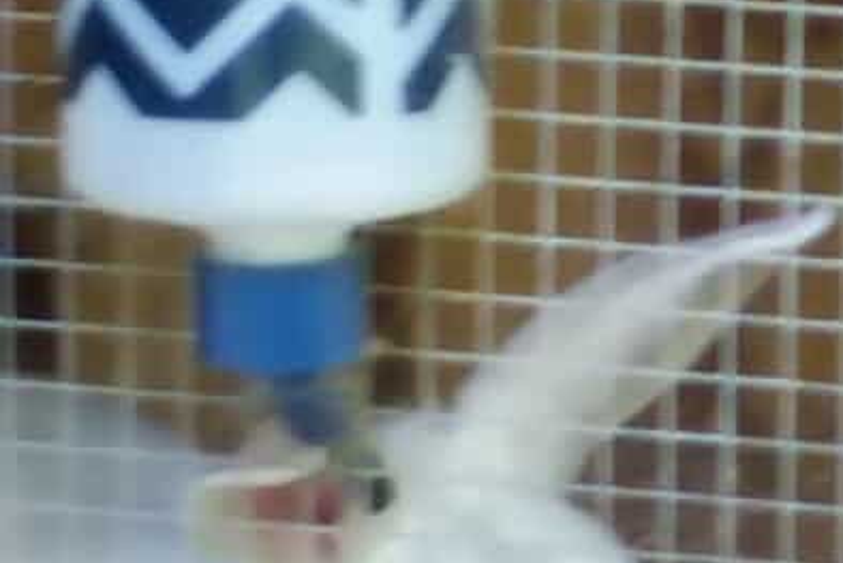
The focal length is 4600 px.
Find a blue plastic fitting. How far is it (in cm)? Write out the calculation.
Position in the image: (287, 332)
Opposite edges: (210, 255), (349, 429)
Span in pixels = √((349 − 210)² + (429 − 255)²) = 223 px
Real span ≈ 4.3 cm
Depth = focal length × real span ÷ span in pixels = 4600 × 4.3 ÷ 223 = 88.7 cm
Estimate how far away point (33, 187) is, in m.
1.05
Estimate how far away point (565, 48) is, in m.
1.03
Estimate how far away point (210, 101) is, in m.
0.86
